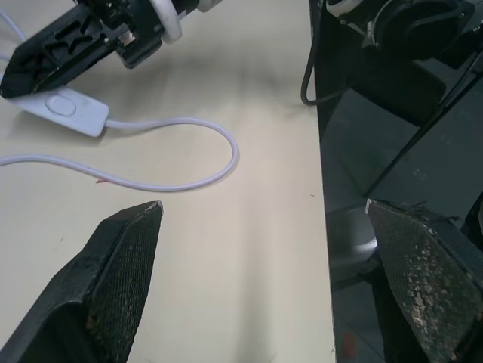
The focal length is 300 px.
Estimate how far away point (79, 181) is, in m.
0.198
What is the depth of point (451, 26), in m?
0.225
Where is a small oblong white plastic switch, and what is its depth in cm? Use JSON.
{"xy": [64, 110], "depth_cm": 20.5}
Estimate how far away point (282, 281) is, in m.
0.187
